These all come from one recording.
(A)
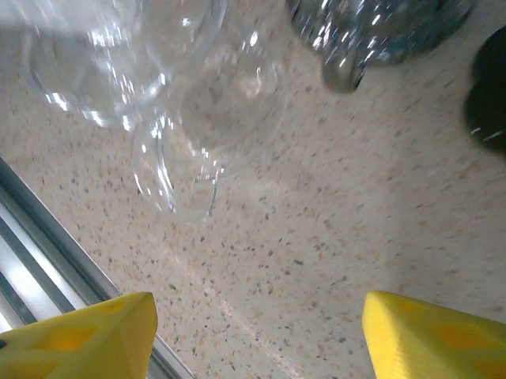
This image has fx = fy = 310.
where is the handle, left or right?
Right.
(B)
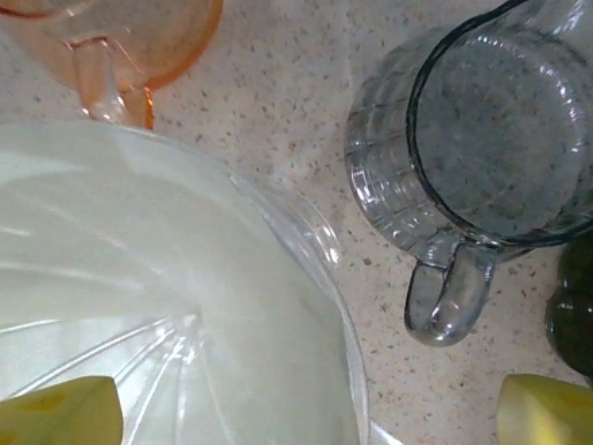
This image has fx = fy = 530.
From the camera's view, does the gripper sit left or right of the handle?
Left.
